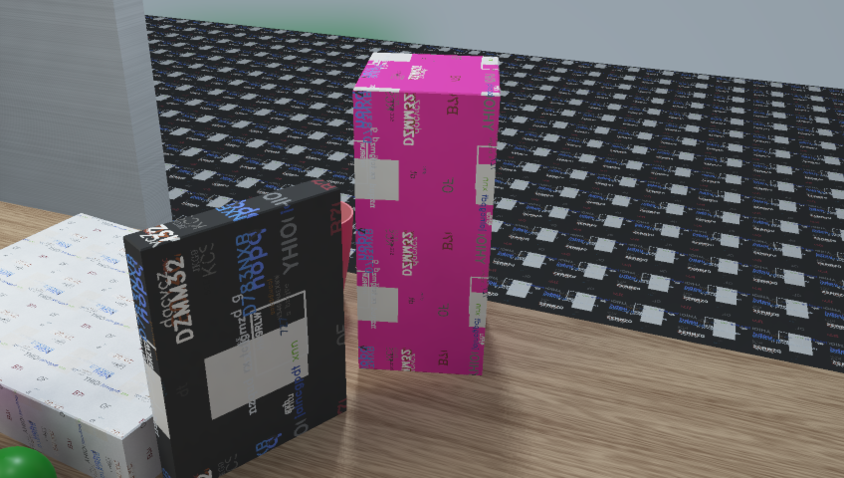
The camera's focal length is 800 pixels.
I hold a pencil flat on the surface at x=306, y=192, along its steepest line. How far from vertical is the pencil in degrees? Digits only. 89
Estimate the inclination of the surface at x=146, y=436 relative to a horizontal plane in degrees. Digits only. 90
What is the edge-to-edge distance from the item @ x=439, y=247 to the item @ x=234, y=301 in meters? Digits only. 0.03
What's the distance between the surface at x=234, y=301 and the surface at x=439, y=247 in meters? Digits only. 0.14
